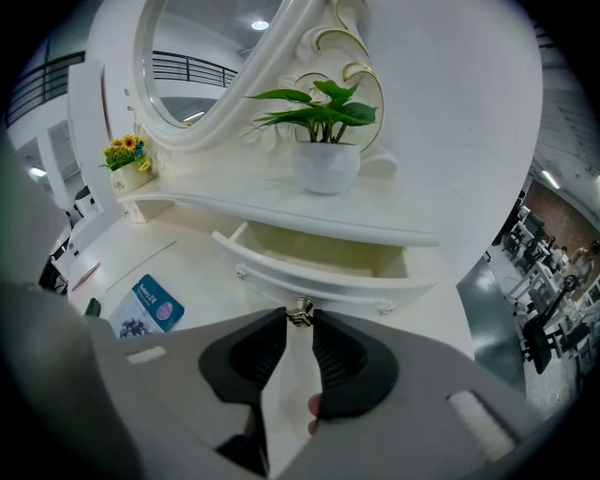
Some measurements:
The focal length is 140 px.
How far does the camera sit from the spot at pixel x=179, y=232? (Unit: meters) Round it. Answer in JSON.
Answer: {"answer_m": 0.24}
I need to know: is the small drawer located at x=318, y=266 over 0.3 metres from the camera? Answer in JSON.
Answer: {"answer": false}
